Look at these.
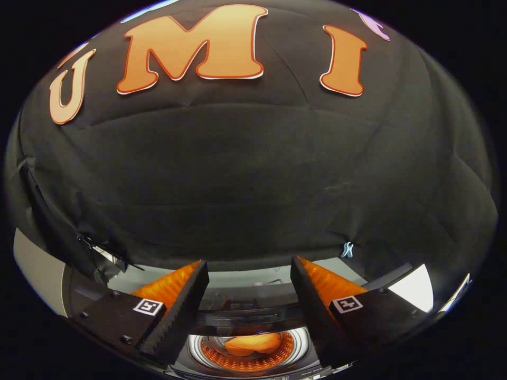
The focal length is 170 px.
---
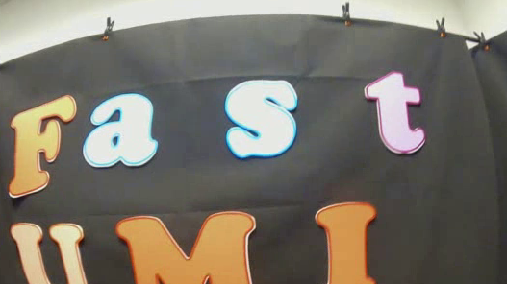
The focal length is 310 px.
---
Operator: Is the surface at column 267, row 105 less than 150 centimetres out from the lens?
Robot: yes
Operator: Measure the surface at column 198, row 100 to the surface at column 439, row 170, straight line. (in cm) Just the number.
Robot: 76
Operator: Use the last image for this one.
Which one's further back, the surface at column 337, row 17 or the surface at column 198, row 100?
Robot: surface at column 337, row 17
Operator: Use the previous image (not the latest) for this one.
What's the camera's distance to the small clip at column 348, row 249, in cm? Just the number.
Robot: 100
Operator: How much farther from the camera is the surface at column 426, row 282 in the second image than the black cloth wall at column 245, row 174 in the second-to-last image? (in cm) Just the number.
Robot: 21
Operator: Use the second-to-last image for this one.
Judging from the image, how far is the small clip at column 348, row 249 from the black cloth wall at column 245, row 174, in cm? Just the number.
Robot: 101
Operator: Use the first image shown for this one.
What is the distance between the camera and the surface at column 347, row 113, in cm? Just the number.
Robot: 41
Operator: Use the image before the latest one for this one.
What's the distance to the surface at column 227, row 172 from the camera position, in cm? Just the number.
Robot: 48
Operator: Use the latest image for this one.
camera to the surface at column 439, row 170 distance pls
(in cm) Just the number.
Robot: 83
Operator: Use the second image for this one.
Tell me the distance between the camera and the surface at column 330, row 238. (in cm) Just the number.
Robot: 75
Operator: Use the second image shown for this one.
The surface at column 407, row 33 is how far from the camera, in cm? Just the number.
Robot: 100
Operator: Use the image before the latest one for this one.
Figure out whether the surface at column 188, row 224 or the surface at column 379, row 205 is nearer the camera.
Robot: surface at column 188, row 224
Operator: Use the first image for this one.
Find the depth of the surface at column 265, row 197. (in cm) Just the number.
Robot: 57
